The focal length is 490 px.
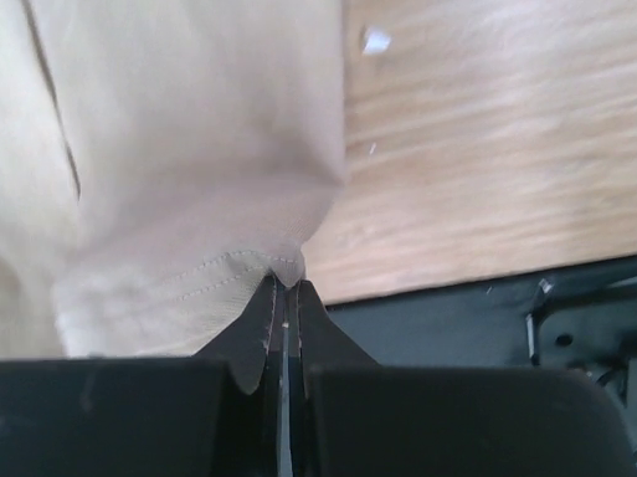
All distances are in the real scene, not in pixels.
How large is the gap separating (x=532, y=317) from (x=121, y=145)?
0.585 ft

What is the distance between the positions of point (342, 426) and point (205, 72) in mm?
157

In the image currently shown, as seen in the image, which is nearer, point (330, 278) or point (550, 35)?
point (550, 35)

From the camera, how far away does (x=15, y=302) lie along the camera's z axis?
227mm

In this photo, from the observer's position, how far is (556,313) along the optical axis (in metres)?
0.196

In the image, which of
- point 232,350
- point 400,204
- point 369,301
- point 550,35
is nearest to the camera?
point 232,350

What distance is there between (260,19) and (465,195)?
9.6cm

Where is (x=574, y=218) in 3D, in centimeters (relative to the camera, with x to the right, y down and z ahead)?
(9.5, -0.8, 18.4)

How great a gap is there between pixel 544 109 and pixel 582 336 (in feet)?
0.308

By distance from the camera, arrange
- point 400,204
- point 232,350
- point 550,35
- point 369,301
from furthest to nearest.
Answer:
point 369,301
point 400,204
point 550,35
point 232,350

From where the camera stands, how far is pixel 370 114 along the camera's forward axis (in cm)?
17.3

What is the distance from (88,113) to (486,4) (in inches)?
5.67

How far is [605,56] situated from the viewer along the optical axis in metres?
0.158

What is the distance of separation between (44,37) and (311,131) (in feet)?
0.334

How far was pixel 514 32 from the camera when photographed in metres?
0.157

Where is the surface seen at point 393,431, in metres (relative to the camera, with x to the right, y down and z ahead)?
(0.005, 0.013, 0.032)

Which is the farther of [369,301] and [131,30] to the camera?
[369,301]

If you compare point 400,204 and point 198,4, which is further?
point 400,204

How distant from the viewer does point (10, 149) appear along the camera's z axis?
18.8 centimetres

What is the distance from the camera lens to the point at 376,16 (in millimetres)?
159

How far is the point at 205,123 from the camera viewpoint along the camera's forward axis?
175 millimetres

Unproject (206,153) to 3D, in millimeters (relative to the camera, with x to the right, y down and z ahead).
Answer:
(-42, -32, 179)

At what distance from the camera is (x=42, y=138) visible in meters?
0.185
